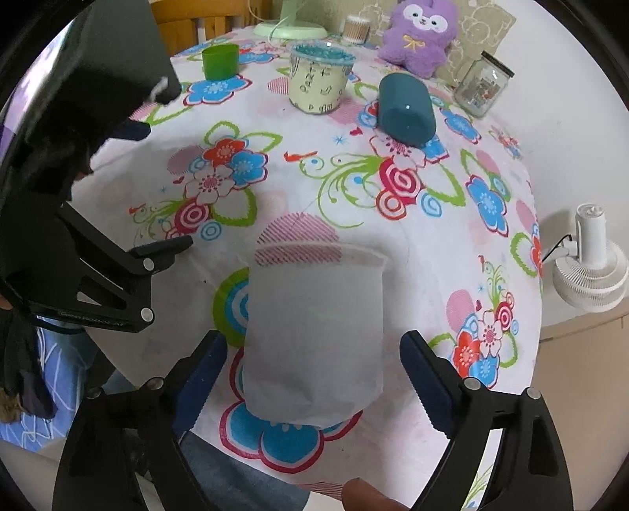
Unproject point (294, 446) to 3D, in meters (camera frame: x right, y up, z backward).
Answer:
(-0.012, -0.112, -0.122)

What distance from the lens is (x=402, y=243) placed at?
185mm

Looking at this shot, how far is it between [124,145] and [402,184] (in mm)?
301

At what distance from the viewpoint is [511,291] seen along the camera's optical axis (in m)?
0.191

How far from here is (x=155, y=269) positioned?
0.378ft

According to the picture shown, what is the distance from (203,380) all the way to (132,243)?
13.3 centimetres

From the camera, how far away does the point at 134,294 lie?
0.322 feet

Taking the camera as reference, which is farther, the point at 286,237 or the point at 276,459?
the point at 286,237

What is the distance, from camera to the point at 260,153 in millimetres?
196

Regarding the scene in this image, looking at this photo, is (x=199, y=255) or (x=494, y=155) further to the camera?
(x=494, y=155)

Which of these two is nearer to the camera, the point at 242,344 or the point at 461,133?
the point at 242,344

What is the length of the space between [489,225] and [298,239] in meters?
0.214

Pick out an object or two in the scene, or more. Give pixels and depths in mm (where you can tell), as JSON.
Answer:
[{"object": "white paper cup", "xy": [314, 334]}, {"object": "floral tablecloth", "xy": [354, 204], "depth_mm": 190}]

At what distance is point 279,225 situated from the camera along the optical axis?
17.3 cm

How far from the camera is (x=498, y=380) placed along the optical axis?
0.511 feet

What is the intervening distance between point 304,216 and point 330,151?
0.079 m

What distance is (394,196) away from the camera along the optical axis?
0.200m

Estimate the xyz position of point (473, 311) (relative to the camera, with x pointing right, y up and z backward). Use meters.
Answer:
(0.139, -0.038, -0.175)
